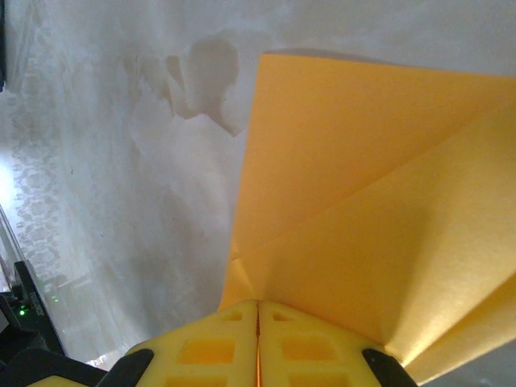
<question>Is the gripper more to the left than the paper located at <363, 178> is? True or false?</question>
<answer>True.</answer>
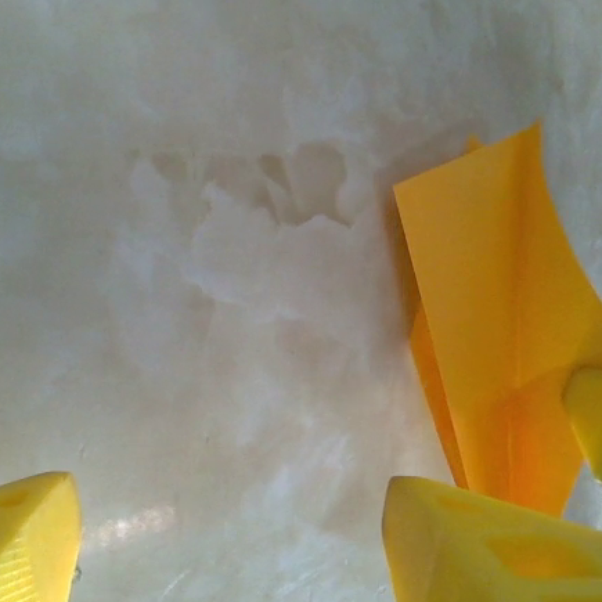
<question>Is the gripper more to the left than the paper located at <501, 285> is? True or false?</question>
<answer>True.</answer>
